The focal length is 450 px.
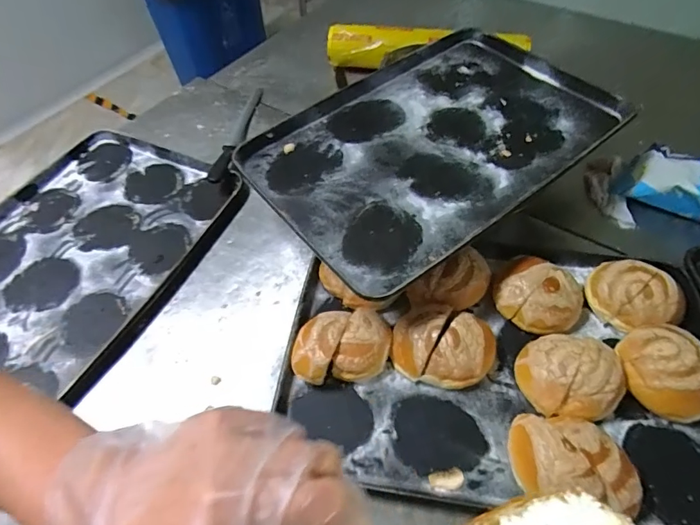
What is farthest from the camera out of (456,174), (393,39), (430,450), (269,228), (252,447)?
(393,39)

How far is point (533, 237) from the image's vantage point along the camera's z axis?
0.810 meters

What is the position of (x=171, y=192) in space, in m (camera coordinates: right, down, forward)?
(-0.363, -0.141, 0.921)

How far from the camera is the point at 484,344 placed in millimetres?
635

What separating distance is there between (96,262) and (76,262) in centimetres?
3.5

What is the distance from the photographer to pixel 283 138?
32.47 inches

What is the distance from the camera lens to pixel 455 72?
906mm

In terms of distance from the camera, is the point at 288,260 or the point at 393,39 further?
the point at 393,39

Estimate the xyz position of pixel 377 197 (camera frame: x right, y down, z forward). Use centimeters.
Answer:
(4.4, -10.4, 73.0)

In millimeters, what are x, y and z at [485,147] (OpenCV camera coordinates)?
(232, -198, 781)

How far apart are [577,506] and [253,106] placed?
3.401 feet

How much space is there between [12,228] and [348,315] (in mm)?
686

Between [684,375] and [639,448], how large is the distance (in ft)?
0.375

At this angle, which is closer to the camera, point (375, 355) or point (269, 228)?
point (375, 355)

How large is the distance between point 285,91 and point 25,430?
3.162 feet

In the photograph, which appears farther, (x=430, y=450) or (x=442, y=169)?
(x=442, y=169)

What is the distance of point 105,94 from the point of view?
2.490m

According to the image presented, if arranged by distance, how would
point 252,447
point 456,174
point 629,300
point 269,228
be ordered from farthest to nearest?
point 269,228 → point 456,174 → point 629,300 → point 252,447

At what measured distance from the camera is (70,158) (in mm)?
982

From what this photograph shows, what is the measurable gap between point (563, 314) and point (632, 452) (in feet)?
0.647

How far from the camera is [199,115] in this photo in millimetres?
1062

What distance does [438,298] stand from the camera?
2.310 feet

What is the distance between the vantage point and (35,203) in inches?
35.91
